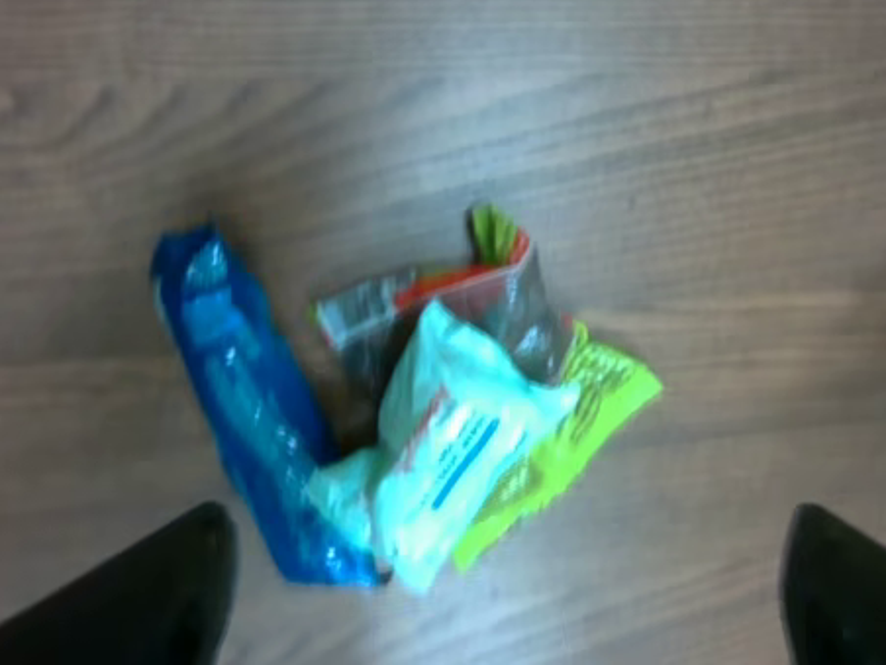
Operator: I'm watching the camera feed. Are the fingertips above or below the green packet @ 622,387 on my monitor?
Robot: Below
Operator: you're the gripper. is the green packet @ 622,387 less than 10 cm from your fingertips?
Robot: Nope
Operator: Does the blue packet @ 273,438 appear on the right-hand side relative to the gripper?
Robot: Nope
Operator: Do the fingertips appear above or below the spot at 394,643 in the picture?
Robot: Above
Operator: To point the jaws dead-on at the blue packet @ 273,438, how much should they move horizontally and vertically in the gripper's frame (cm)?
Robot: Left 10.1 cm, down 10.3 cm
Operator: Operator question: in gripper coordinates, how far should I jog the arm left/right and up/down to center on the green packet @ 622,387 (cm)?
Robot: Right 6.5 cm, down 11.0 cm
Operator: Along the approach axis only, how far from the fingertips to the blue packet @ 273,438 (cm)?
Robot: About 15.9 cm
